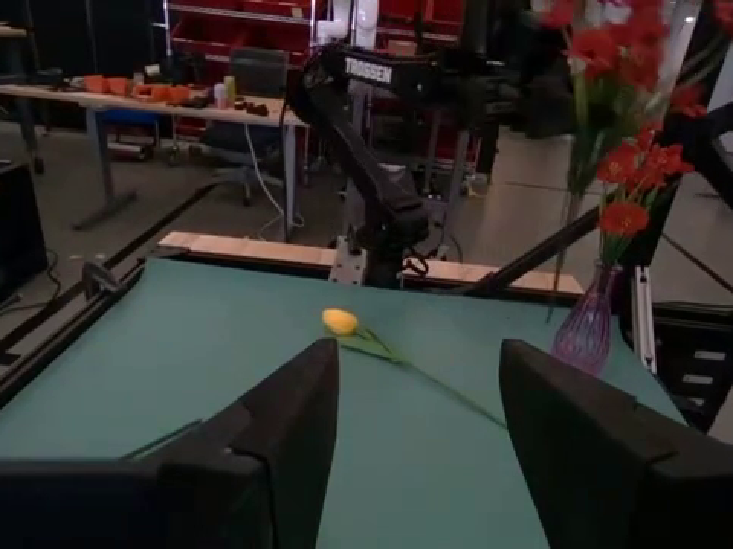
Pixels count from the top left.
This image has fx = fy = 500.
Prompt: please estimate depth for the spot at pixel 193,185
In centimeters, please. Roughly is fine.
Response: The camera is 401 cm from the spot at pixel 193,185.

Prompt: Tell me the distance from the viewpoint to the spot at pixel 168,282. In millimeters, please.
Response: It's roughly 749 mm from the lens.

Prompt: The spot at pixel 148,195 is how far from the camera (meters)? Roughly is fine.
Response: I'd say 3.71 m.

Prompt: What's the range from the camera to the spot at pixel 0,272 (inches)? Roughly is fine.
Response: The camera is 89 in from the spot at pixel 0,272.

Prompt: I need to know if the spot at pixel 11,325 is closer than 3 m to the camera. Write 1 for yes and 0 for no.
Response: 1

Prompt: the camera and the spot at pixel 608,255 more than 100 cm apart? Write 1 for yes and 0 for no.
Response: 0

